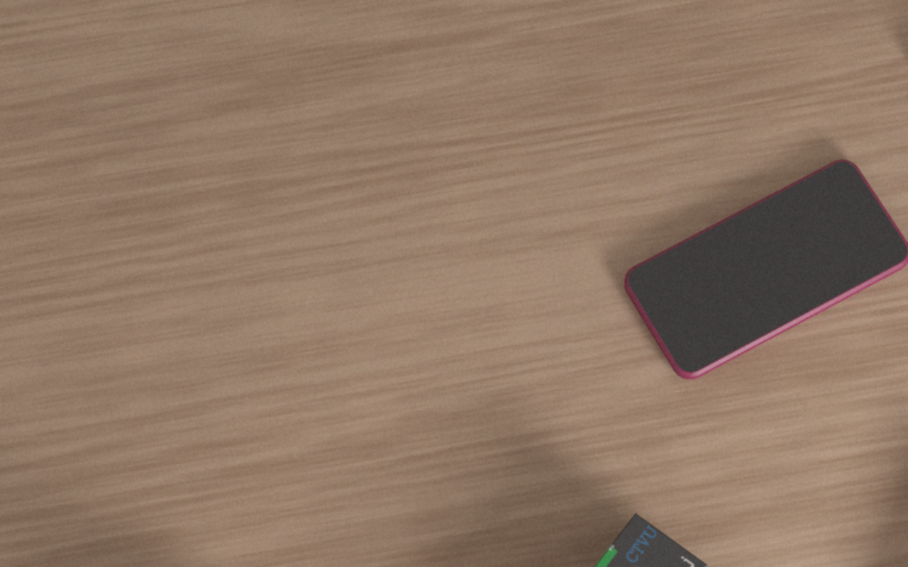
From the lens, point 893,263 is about one hundred nineteen centimetres away.
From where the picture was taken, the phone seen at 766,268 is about one hundred nineteen centimetres away.
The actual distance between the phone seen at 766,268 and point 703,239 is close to four centimetres.
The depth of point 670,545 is one hundred eleven centimetres.
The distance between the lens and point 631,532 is one hundred eleven centimetres.
